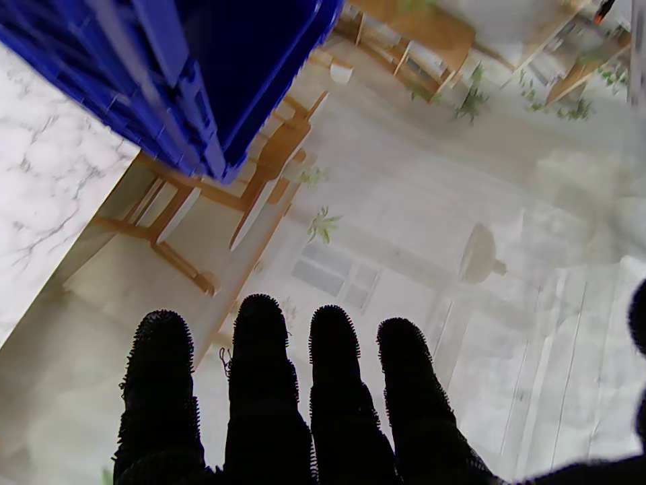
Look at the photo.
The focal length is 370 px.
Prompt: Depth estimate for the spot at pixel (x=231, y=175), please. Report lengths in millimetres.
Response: Approximately 299 mm

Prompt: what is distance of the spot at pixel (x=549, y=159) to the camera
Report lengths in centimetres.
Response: Approximately 82.7 cm

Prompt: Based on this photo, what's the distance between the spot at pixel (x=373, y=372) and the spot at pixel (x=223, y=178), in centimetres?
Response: Approximately 46.3 cm

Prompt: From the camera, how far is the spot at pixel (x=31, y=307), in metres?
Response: Approximately 0.579 m

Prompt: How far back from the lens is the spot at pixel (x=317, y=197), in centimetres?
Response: Approximately 73.9 cm

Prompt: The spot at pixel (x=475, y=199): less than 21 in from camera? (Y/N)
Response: N

